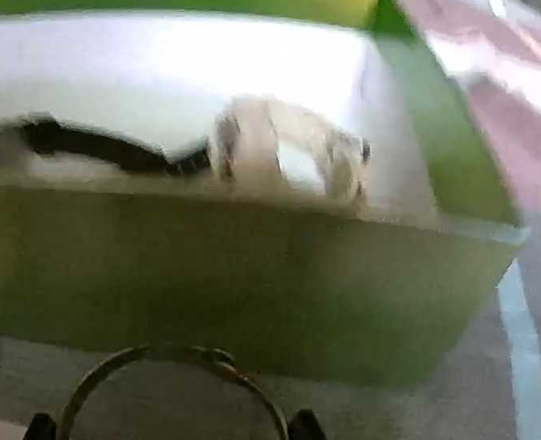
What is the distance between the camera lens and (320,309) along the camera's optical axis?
4.96 inches

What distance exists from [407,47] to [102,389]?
189mm

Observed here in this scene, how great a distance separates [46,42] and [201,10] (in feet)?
0.320

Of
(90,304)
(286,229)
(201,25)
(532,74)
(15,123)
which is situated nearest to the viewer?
(286,229)

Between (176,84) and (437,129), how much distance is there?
0.160 meters

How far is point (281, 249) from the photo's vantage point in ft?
0.365

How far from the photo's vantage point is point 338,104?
0.278 metres

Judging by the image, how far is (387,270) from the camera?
115 millimetres

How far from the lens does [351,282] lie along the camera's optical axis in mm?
118

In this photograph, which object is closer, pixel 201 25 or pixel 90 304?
pixel 90 304

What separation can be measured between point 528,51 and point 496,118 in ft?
0.768

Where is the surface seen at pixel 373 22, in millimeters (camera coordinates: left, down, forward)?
(-62, -113, 263)

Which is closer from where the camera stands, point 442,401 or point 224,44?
point 442,401

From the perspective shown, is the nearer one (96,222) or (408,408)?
(96,222)

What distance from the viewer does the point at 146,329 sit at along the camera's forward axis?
13.7cm

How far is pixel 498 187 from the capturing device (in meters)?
0.122

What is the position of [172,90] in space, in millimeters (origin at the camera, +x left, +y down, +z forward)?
(53, -74, 271)

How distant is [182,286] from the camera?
0.122 metres

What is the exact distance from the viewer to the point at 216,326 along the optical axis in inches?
5.26

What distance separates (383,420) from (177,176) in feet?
0.423

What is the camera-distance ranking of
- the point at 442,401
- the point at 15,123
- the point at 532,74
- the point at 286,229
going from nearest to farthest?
the point at 286,229
the point at 442,401
the point at 15,123
the point at 532,74

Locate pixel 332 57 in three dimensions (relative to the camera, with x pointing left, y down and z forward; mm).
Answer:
(-39, -96, 280)

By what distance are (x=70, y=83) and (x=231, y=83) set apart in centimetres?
9.5
